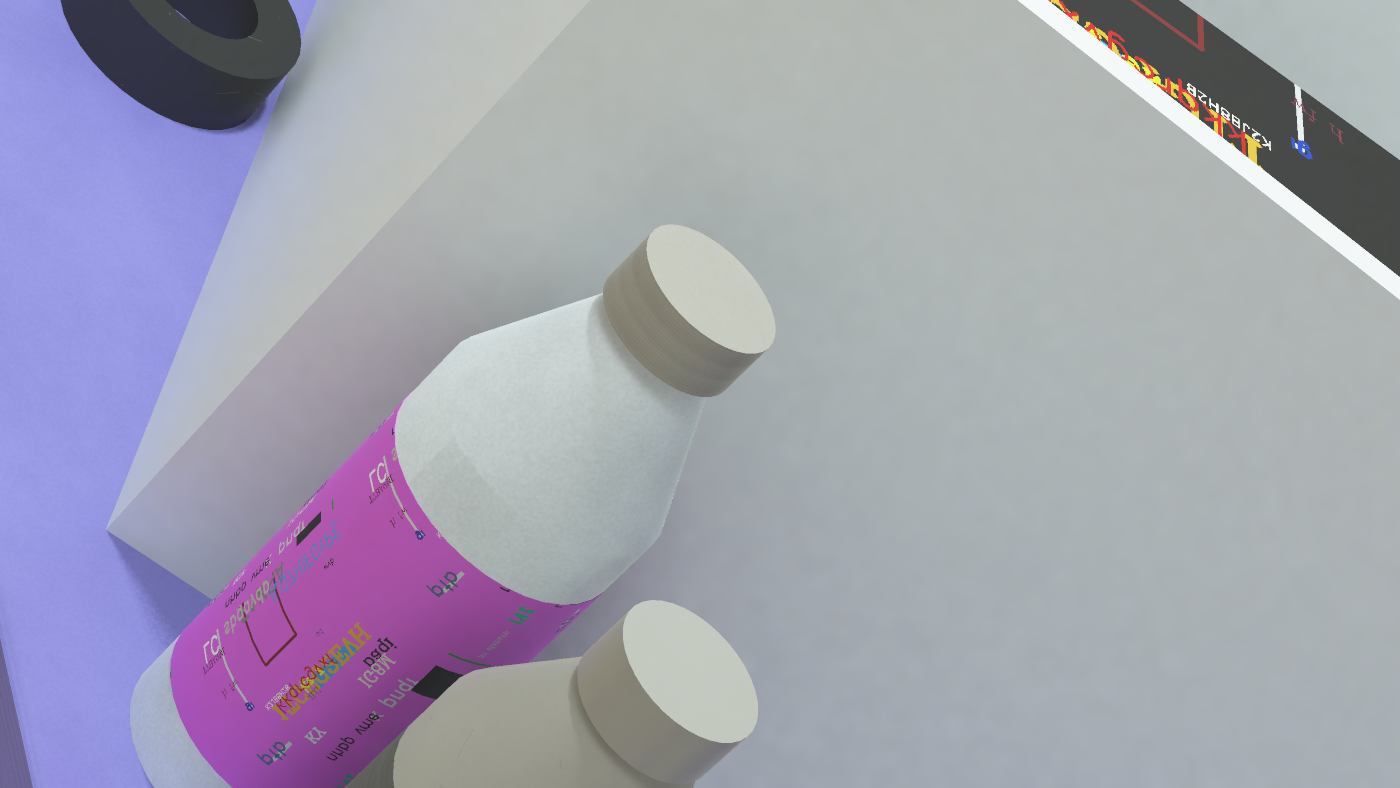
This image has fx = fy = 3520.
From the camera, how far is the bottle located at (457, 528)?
0.647 m
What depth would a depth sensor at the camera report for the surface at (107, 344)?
0.775 m
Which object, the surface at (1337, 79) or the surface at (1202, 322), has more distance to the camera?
the surface at (1337, 79)
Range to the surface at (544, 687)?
0.616 m
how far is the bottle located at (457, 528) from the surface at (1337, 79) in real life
0.370 m
